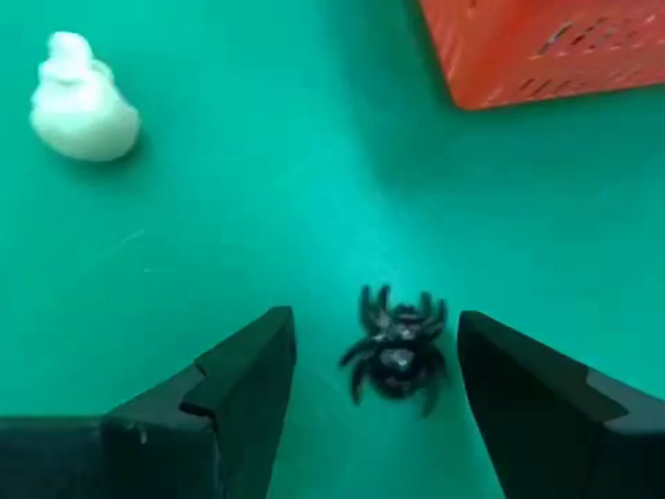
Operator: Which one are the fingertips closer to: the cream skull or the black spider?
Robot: the black spider
